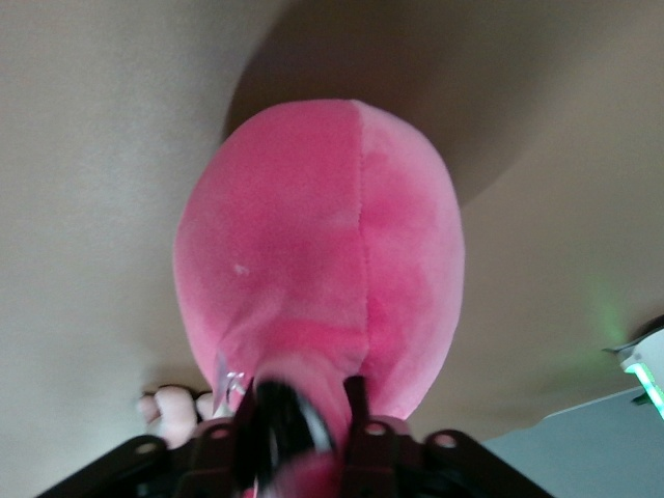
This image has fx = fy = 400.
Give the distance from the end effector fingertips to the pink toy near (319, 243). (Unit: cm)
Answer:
6.7
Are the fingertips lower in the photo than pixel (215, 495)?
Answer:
no
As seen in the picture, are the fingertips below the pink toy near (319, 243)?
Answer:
yes
